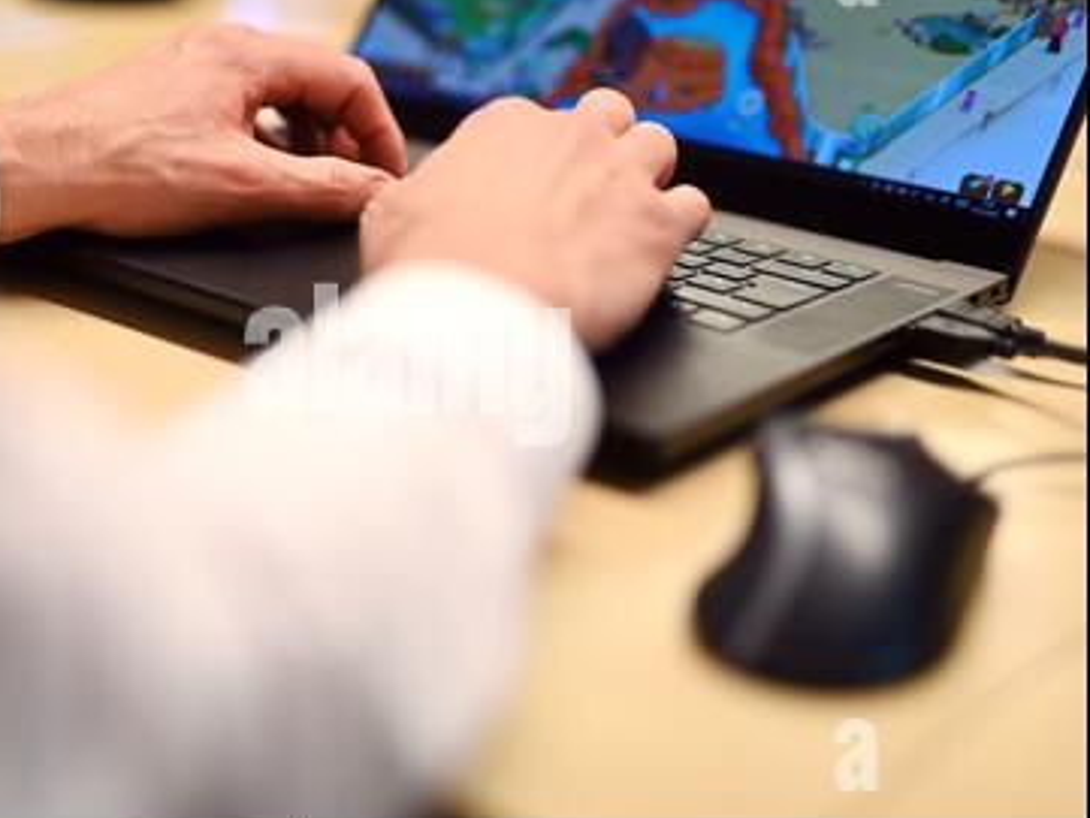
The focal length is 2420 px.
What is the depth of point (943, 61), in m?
1.05
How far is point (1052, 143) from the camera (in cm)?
101.5
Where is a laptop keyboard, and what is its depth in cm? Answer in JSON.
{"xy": [753, 282], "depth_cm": 97.5}
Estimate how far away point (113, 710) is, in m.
0.67
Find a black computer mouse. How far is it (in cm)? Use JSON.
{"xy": [846, 559], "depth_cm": 74.6}
